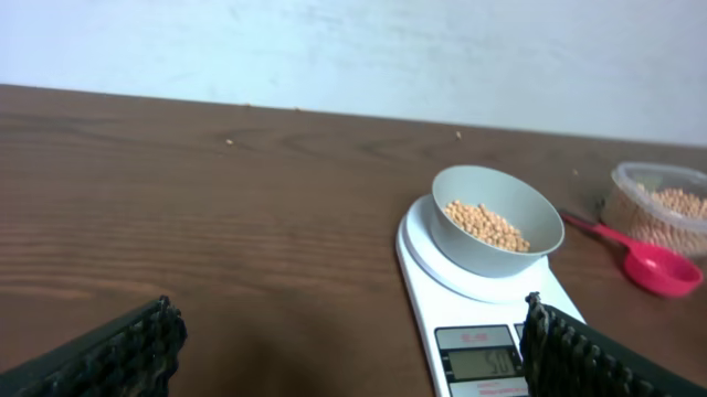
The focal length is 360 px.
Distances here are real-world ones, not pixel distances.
- Distance of point (x=455, y=102) relative to point (x=209, y=213)?
- 44.4 cm
- What depth would a depth sensor at the camera report for point (x=209, y=213)?
- 36.7 cm
- what is the distance from camera to point (x=663, y=29) minus the distance to point (x=349, y=300)
- 27.2 cm
- Please tell me the depth of point (x=345, y=313) as seen from the camera.
- 30.5 cm
- Point (x=455, y=102) or point (x=463, y=267): which one is nearer the camera?
- point (x=463, y=267)
